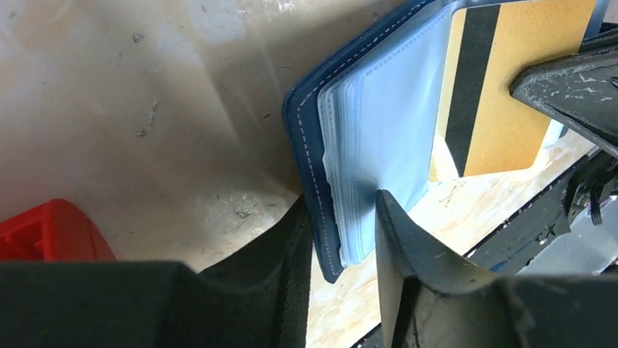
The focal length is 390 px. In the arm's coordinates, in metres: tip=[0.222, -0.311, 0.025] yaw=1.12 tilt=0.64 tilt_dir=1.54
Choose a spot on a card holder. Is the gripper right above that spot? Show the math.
Card holder: pixel (310, 129)
Where the gripper would land: (347, 199)
Gap right in the image ≈ -0.019 m
Gap up in the image ≈ 0.044 m
Image right, in the arm's axes = (cos(yaw), sin(yaw)) = (cos(1.12), sin(1.12)) = (0.436, 0.900)
Image up, in the arm's axes = (-sin(yaw), cos(yaw)) = (-0.900, 0.436)
Move = gap right * image right + gap up * image up = -0.019 * (0.436, 0.900) + 0.044 * (-0.900, 0.436) = (-0.048, 0.002) m
Target = tip + move = (0.222, -0.311) + (-0.048, 0.002) = (0.174, -0.309) m
Length of the move = sqrt((-0.048)^2 + 0.002^2) = 0.048 m
Lined up (within 0.02 m)? 0.048 >= 0.02, so no
